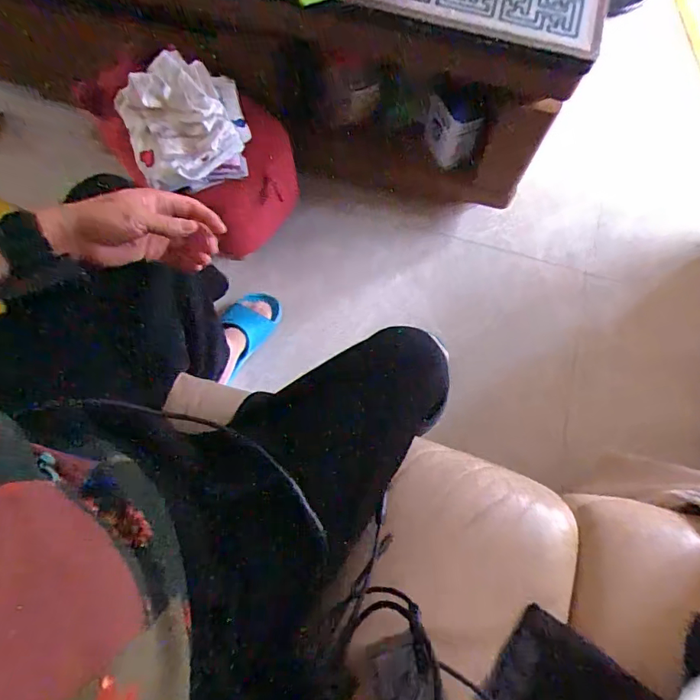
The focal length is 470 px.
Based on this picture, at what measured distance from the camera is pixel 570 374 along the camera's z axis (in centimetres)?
100.7

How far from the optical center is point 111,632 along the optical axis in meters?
0.233

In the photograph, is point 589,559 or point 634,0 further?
point 634,0

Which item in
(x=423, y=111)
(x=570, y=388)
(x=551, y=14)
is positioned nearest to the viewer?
(x=551, y=14)

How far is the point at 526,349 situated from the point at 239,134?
2.328ft

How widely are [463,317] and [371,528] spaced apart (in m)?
0.659

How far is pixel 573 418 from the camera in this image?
982 mm

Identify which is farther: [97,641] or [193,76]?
[193,76]

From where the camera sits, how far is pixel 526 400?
999 mm

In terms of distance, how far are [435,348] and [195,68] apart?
1.905ft

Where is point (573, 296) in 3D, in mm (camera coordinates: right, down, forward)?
(501, -119, 1050)

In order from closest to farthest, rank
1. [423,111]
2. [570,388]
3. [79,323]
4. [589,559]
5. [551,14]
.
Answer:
[79,323] < [589,559] < [551,14] < [423,111] < [570,388]

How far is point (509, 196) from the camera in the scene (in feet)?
3.281

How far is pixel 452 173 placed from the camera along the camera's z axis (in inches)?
38.72

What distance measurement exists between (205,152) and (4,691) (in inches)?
27.28

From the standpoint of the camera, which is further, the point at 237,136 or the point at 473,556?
the point at 237,136

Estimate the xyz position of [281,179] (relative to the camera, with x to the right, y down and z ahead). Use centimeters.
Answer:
(-11.7, -29.3, 80.4)

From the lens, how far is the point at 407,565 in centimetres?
45.5

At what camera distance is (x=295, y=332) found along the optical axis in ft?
3.541

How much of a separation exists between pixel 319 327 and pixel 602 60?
3.935 ft

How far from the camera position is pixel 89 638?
0.734 feet

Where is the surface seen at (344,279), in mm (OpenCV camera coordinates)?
(-13, -160, 1060)

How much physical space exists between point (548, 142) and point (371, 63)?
1.078 metres
